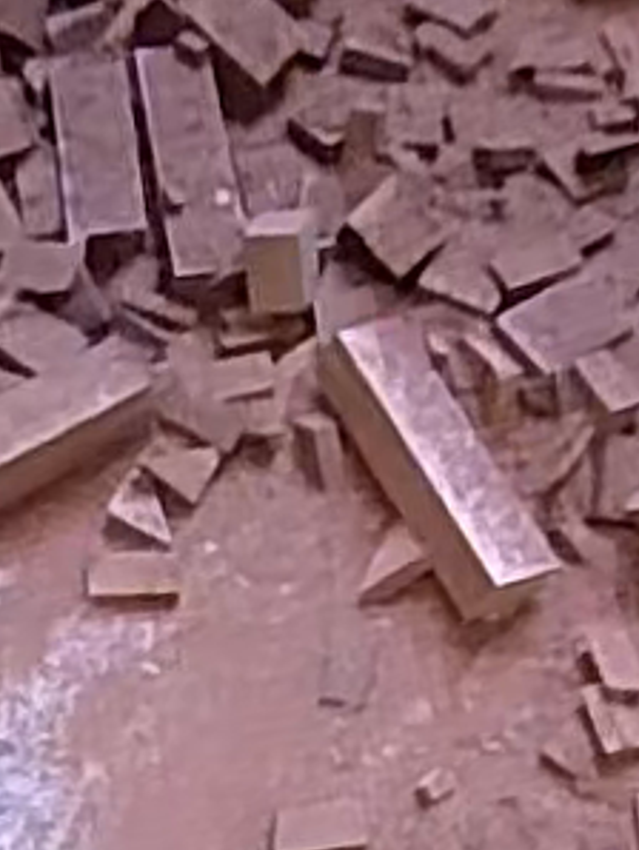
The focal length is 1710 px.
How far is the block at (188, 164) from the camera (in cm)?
78.4
